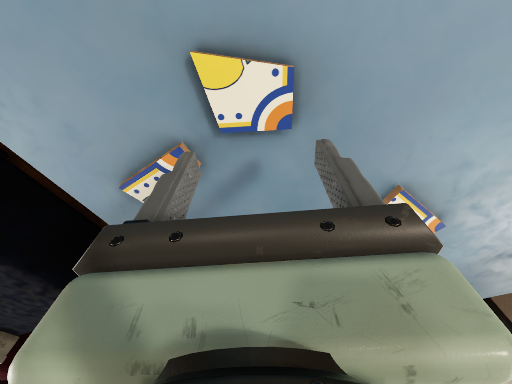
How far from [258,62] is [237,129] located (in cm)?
5.4

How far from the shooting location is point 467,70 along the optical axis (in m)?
0.173

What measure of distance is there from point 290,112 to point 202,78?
0.074 meters

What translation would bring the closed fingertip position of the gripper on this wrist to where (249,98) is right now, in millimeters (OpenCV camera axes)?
(-5, -49, 13)

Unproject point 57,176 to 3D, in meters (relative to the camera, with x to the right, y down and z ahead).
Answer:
(-0.208, -0.016, 0.229)

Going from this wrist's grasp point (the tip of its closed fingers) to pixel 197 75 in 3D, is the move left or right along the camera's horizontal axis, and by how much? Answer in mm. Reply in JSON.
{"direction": "left", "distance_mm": 46}

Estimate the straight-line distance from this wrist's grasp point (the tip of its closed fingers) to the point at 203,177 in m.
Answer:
0.089

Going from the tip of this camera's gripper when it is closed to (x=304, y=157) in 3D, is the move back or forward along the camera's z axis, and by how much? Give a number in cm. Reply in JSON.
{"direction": "forward", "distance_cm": 5.6}

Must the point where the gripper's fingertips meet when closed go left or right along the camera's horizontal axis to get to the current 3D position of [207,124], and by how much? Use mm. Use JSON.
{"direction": "left", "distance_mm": 43}

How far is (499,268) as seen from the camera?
1.104ft

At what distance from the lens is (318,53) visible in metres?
0.165

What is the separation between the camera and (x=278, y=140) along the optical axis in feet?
0.679

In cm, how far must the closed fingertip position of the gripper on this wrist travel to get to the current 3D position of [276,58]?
7.8

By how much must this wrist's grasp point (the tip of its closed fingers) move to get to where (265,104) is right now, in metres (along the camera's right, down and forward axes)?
(0.008, -0.046, 0.016)

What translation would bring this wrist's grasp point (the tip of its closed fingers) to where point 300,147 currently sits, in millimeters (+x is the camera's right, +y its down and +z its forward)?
(43, -18, 50)

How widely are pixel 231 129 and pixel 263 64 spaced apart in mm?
56

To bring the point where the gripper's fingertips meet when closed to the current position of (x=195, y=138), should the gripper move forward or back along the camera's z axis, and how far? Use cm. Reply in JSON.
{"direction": "forward", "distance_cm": 4.3}

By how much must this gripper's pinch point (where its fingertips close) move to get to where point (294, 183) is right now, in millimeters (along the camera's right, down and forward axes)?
(42, 16, 75)

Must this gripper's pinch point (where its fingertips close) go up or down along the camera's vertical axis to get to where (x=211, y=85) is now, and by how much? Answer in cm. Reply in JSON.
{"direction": "up", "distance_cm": 5.7}

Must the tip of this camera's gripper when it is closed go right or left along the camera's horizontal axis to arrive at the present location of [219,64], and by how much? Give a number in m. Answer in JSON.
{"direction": "left", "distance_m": 0.027}
